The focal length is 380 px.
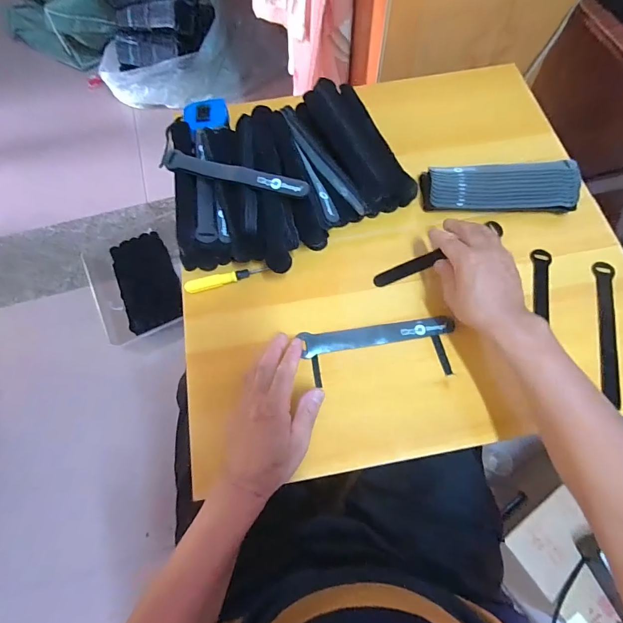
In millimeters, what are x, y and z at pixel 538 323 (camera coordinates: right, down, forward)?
(226, 12, 380)

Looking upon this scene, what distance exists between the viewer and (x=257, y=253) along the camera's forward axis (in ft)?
1.53

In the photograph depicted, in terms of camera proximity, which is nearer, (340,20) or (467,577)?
(467,577)

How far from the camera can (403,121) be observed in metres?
0.65

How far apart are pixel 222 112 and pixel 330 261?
29.8cm

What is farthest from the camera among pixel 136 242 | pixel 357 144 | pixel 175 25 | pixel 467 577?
pixel 175 25

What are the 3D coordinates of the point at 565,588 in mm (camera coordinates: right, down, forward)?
(398, 434, 597)

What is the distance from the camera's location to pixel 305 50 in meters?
0.76

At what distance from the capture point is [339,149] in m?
0.53

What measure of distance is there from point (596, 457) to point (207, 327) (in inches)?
16.33

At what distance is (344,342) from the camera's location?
481 millimetres

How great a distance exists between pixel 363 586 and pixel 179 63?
4.753ft

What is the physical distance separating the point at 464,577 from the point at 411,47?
814 mm

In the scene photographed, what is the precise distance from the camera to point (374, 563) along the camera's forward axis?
44.3cm

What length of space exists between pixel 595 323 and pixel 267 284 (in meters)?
0.42

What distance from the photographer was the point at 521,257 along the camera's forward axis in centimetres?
52.2

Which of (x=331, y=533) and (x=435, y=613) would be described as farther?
(x=331, y=533)

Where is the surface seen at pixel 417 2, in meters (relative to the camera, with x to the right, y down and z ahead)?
(0.177, -0.516, 0.636)

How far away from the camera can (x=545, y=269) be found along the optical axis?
0.51 m

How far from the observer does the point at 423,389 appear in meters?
0.45

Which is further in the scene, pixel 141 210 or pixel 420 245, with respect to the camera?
pixel 141 210

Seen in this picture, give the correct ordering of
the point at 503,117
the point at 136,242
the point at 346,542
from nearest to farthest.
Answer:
the point at 346,542 → the point at 503,117 → the point at 136,242

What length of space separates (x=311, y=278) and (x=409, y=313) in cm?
14.0
